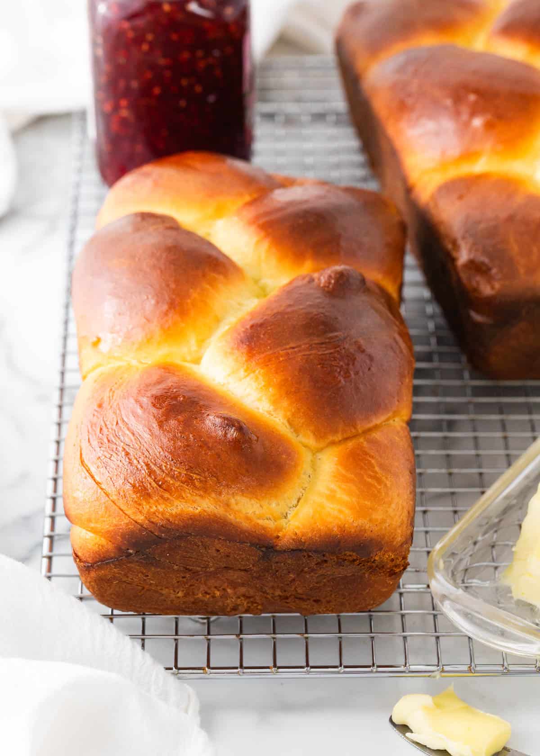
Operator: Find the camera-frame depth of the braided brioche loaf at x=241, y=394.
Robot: It's about 524 mm away.
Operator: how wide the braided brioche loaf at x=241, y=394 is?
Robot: Probably around 121 mm.
